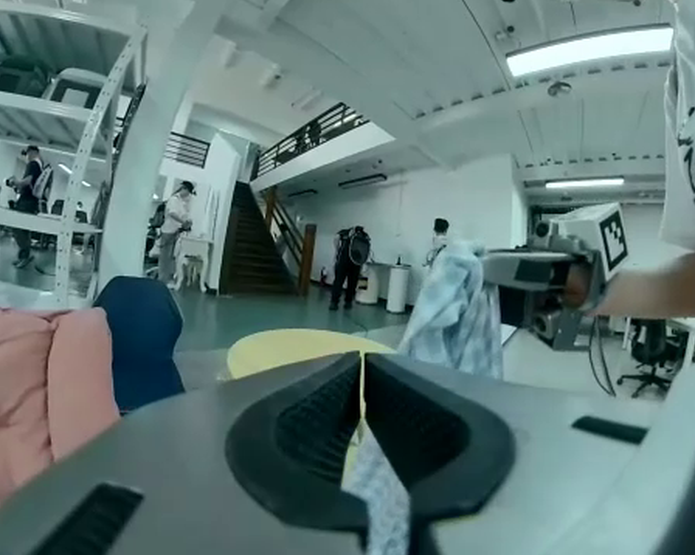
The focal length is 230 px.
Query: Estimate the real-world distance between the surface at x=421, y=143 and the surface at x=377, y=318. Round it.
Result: about 2.5 meters
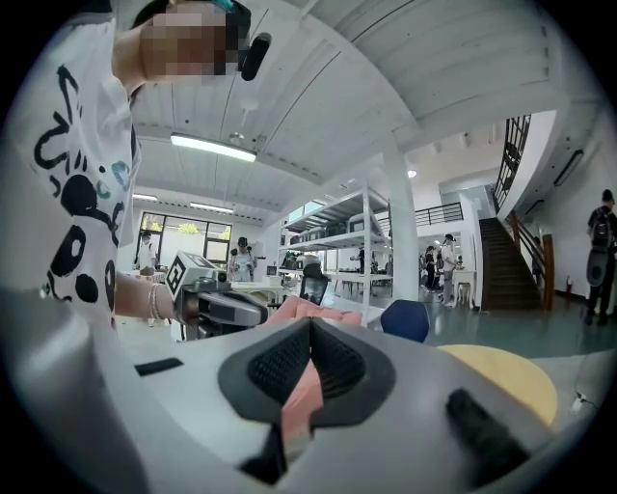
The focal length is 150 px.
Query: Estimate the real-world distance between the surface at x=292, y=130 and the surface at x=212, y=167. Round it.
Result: about 1.8 meters
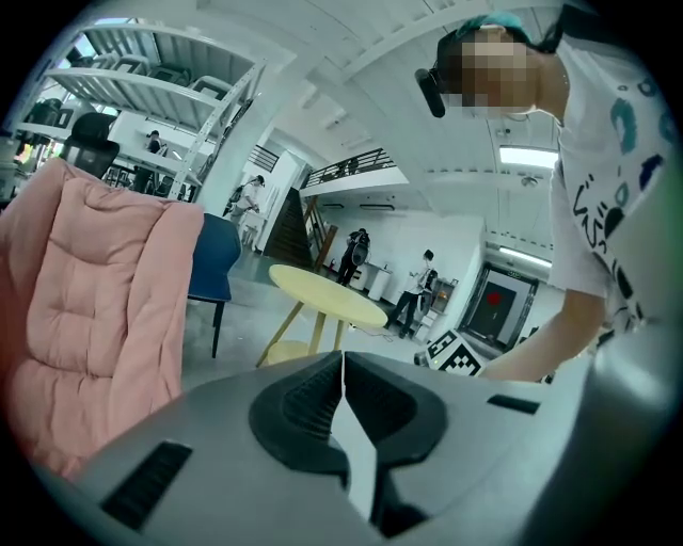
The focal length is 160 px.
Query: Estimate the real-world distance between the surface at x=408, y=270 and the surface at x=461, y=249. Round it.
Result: about 1.2 meters
